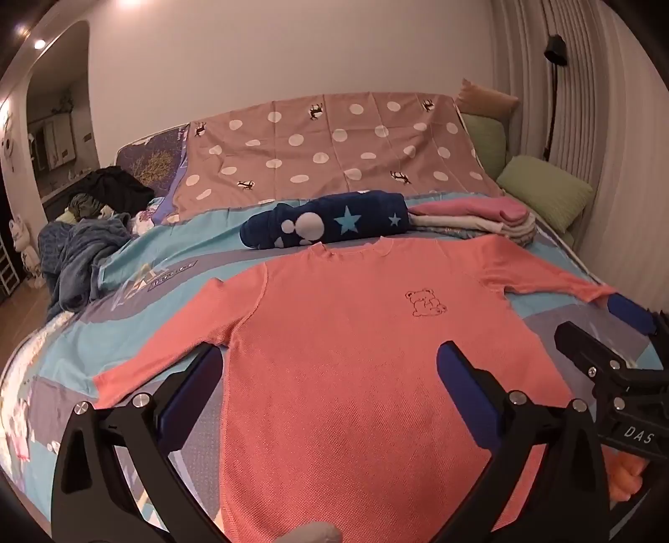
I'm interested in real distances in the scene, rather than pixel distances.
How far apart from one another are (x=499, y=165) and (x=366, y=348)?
143.9cm

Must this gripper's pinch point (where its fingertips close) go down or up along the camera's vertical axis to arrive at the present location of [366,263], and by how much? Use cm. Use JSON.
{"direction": "up", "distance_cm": 4.7}

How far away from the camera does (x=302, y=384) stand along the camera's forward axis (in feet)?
0.779

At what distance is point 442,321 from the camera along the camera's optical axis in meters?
0.293

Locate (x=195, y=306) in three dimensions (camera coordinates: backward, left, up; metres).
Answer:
(-0.348, 0.206, -0.053)

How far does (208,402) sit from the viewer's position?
22.3cm

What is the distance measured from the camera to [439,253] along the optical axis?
16.40 inches

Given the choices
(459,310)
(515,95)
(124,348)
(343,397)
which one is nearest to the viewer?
(343,397)

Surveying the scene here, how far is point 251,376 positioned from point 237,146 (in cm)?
109.3

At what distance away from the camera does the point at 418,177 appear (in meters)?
0.959

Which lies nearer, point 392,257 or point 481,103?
point 392,257

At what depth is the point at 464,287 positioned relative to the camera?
1.114 feet

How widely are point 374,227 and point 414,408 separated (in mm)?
379

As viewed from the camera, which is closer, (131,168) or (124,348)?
(124,348)

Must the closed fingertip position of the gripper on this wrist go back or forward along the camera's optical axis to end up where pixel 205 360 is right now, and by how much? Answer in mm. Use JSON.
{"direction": "back", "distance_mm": 37}

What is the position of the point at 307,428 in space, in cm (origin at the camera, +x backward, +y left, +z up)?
(-19.7, 2.2, -13.9)

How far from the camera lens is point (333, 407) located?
0.706 feet

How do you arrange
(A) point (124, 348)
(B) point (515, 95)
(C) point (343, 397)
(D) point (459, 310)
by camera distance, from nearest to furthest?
(C) point (343, 397)
(D) point (459, 310)
(A) point (124, 348)
(B) point (515, 95)

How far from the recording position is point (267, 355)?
268 millimetres

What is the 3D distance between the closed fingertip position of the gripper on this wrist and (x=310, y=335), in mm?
167

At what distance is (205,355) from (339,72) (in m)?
1.428

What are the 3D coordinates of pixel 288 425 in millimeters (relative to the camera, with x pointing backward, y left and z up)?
(-200, 39, -138)

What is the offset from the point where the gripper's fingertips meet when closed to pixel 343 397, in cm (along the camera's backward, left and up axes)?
(-9.3, -1.1, -8.4)

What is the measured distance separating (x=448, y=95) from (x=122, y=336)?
1.768 m

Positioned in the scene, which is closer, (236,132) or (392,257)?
(392,257)

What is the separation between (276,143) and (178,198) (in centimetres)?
49.1

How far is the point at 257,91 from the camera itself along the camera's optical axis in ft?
3.437
